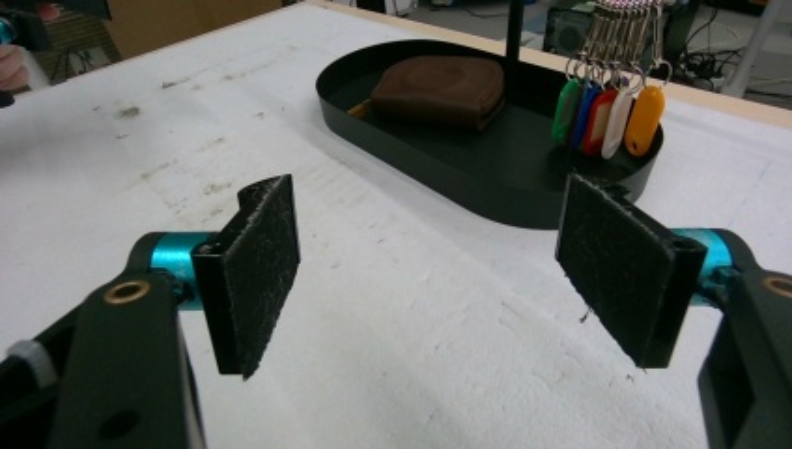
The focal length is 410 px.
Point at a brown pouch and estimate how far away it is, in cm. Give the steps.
Pixel: (436, 88)
Edges: (380, 80), (502, 97)
Apparent size = sqrt((502 - 380)^2 + (97 - 80)^2) = 123 px
Real size: about 10.9 cm
Distance = focal length * real size / apparent size = 410 * 10.9 / 123 = 36.3 cm
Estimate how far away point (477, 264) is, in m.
0.232
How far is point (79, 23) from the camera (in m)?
2.032
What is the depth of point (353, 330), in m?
0.209
